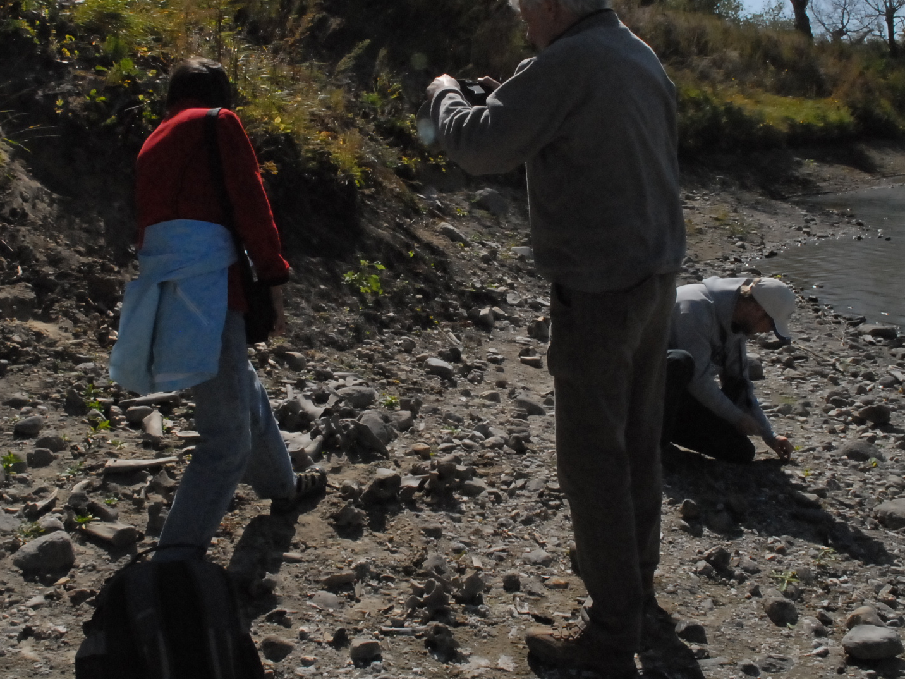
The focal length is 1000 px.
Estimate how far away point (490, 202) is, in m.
9.859
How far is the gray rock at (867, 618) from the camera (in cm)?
349.0
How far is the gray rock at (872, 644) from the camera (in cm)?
326.6
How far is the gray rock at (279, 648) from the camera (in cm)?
312.1
